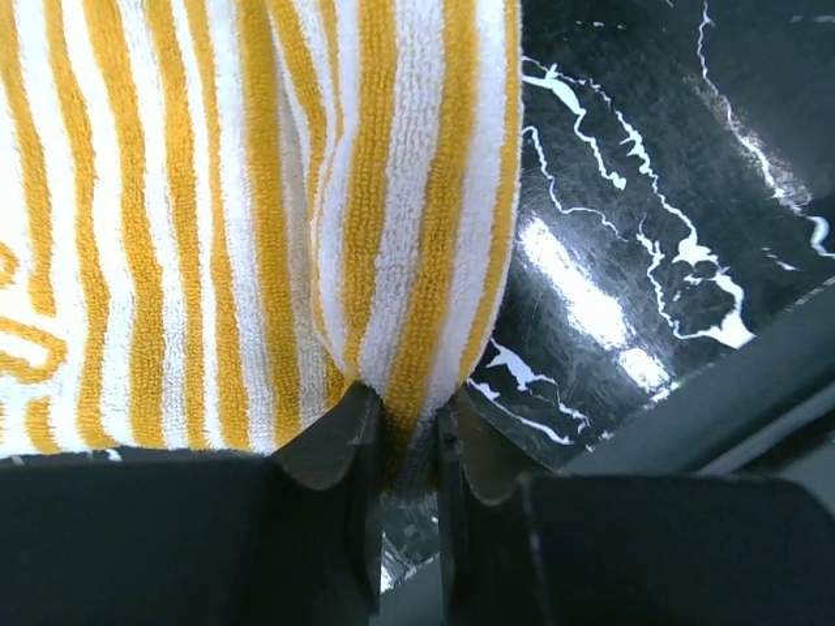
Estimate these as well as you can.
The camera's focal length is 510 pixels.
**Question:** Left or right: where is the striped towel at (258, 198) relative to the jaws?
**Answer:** Easy: left.

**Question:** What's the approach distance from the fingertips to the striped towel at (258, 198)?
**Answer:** About 37 mm.

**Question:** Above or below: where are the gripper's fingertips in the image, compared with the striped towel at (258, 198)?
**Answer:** In the image, the gripper's fingertips are below the striped towel at (258, 198).

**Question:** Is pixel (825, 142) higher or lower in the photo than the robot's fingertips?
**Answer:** In the photo, pixel (825, 142) appears higher than the robot's fingertips.

